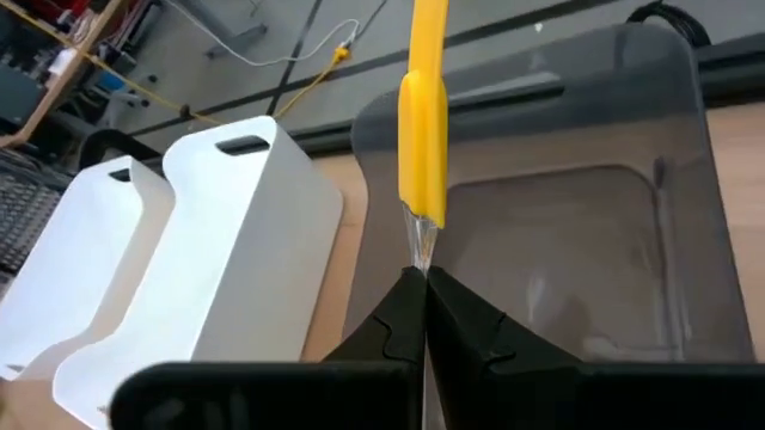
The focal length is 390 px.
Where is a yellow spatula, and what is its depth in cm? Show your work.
Position in the image: (423, 126)
Edge pixels: (398, 138), (447, 138)
Apparent size = 447 - 398 = 49 px
True size ≈ 1.4 cm
Distance from the camera = focal length × true size / apparent size = 390 × 1.4 / 49 = 11.1 cm
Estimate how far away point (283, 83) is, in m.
2.32
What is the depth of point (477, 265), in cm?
21.4
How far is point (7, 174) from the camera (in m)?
0.42
